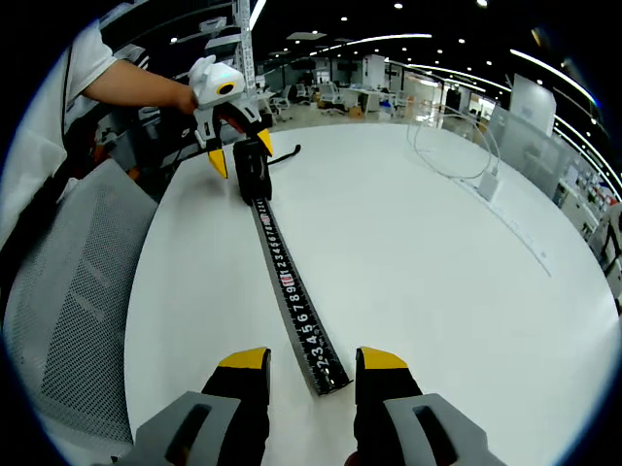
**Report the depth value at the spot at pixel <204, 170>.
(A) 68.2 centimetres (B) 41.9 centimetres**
(B)

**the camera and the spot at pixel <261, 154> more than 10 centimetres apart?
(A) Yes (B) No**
(A)

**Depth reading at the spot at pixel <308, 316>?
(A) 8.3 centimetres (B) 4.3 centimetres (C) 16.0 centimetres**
(C)

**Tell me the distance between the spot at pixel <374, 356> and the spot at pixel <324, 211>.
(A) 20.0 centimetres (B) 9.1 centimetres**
(A)

